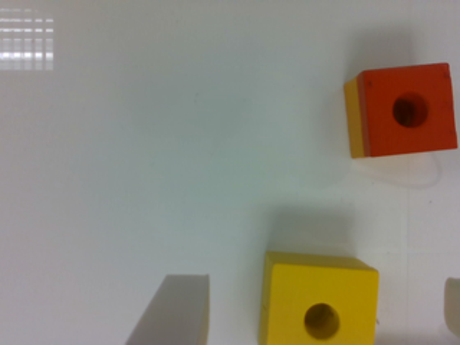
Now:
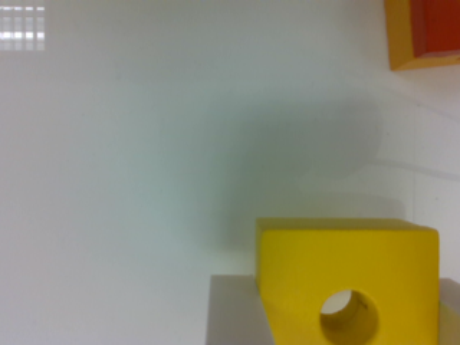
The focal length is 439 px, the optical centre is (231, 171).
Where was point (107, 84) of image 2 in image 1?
[144, 168]
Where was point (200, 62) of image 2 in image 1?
[212, 152]
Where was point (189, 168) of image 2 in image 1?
[203, 229]
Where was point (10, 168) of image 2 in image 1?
[73, 230]
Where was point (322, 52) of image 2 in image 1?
[301, 145]
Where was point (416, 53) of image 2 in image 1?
[365, 154]
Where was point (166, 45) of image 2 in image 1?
[187, 140]
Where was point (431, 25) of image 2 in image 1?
[374, 138]
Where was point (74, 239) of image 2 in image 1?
[119, 282]
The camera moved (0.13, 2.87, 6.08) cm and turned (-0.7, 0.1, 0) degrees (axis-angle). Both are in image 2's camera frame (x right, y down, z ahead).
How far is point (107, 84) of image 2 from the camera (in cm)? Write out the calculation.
In image 1: (144, 168)
Lens distortion: small
Corrected for the turn = (144, 168) rotated by (0.7, -0.1, 0) degrees = (143, 163)
Parallax in y = 163 - 84 = 79 px
Pixels from centre = 163 - 171 = -8 px
Depth = (focal length * move down - pixels from centre * move ahead) / parallax = (439 * 2.87 - (-8) * 6.08) / 79 = (1259.93 - (-48.64)) / 79 = 1308.57 / 79 = 16.6 cm
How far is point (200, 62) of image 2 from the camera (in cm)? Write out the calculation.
In image 1: (212, 152)
Lens distortion: small
Corrected for the turn = (212, 152) rotated by (0.7, -0.1, 0) degrees = (211, 147)
Parallax in y = 147 - 62 = 85 px
Pixels from centre = 147 - 171 = -24 px
Depth = (focal length * move down - pixels from centre * move ahead) / parallax = (439 * 2.87 - (-24) * 6.08) / 85 = (1259.93 - (-145.92)) / 85 = 1405.85 / 85 = 16.5 cm
